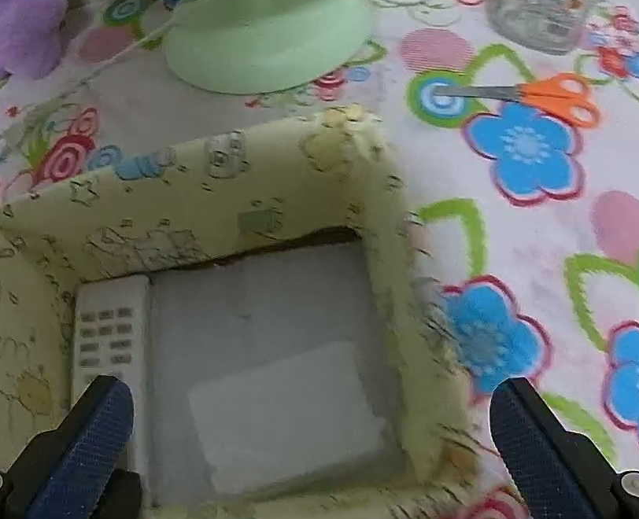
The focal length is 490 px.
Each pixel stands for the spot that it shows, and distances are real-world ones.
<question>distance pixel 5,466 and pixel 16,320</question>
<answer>Estimated: 2.8in.</answer>
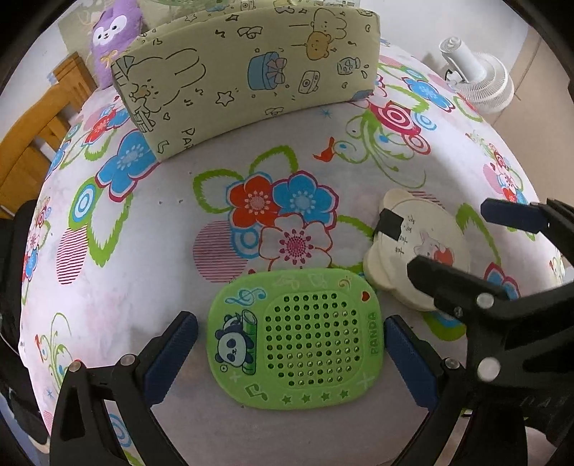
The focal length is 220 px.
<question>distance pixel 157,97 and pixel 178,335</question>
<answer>Estimated: 5.5in.</answer>
